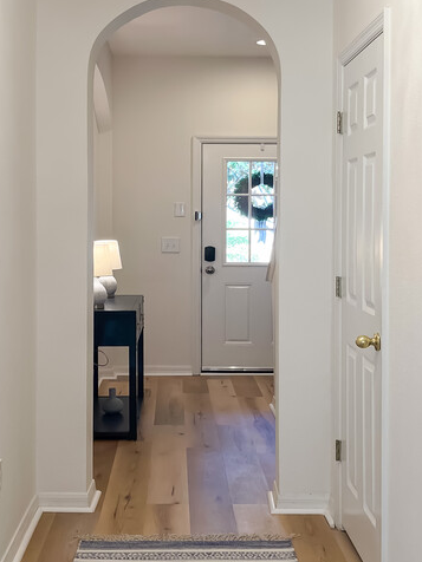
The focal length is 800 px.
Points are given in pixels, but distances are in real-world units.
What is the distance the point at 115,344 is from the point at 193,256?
2387mm

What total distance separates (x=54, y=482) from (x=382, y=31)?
239 centimetres

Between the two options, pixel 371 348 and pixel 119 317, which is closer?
pixel 371 348

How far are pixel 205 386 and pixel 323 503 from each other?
9.78 ft

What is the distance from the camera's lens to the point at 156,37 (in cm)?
634

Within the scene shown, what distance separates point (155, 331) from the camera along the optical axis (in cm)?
709

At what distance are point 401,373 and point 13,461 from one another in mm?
1563

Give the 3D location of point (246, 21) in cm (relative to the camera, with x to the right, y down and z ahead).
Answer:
(16, -120, 373)

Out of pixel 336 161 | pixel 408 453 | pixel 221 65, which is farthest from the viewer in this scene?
pixel 221 65

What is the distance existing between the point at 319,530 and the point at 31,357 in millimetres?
1466

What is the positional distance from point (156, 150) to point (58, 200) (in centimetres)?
349

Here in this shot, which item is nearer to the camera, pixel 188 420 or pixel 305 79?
pixel 305 79

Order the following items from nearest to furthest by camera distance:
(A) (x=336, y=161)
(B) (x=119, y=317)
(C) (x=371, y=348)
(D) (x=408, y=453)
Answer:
(D) (x=408, y=453)
(C) (x=371, y=348)
(A) (x=336, y=161)
(B) (x=119, y=317)

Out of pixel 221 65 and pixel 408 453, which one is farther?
pixel 221 65

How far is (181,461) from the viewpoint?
4460 mm

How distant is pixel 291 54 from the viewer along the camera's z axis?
362 cm

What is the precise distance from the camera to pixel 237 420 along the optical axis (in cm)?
543

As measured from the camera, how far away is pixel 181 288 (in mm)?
7092

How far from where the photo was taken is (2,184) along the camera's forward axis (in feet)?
9.47

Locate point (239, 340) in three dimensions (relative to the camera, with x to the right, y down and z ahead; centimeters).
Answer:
(25, 54, 718)

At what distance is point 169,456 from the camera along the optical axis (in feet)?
14.9

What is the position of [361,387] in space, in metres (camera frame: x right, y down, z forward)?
(0.58, 0.41, 3.10)

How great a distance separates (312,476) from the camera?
145 inches
